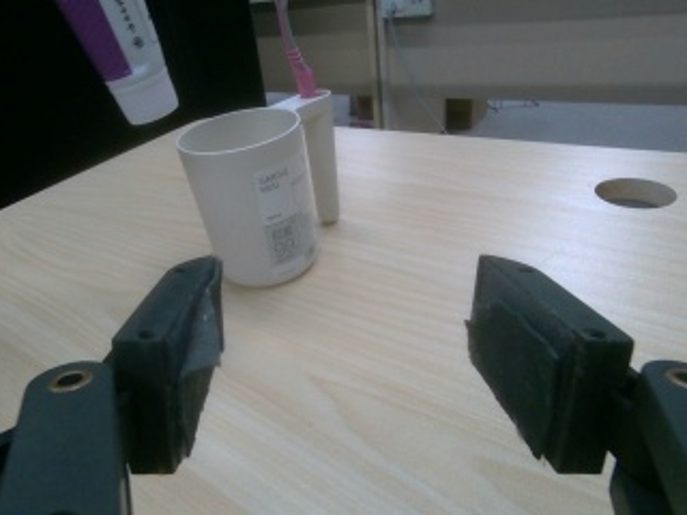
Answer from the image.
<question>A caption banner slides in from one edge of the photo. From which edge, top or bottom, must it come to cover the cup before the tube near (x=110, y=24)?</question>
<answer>Bottom.</answer>
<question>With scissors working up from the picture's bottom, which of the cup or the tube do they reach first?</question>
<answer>The cup.</answer>
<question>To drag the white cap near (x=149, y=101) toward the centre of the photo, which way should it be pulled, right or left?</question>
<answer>Right.</answer>
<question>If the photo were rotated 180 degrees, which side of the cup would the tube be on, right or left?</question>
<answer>Right.</answer>
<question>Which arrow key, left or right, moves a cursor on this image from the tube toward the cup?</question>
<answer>Right.</answer>
